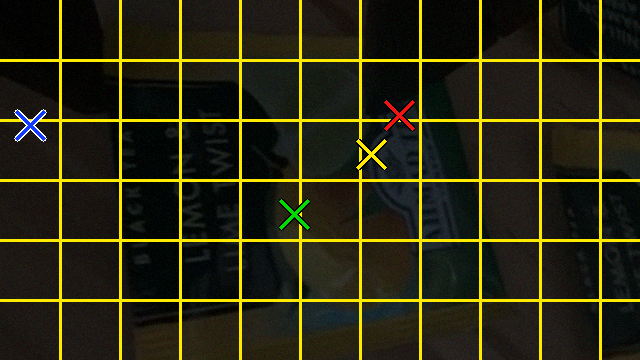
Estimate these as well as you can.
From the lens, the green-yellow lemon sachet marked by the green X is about 10.9cm away.
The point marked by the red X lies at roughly 12.7cm from the camera.
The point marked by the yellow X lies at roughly 12.1cm from the camera.
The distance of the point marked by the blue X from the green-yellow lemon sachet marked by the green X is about 4.7cm.
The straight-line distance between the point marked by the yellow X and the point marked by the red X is 1.2cm.
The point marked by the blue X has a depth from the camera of 9.7cm.
